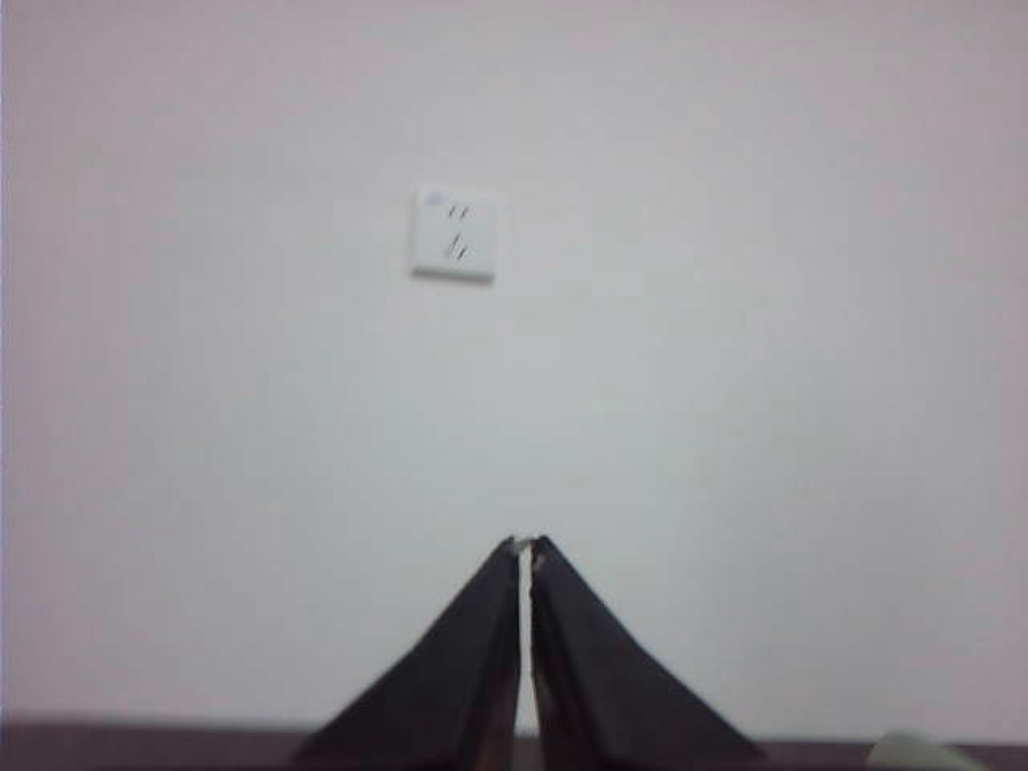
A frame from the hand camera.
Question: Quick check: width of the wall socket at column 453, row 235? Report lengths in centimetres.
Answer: 9.0 cm.

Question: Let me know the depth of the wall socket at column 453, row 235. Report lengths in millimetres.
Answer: 746 mm.

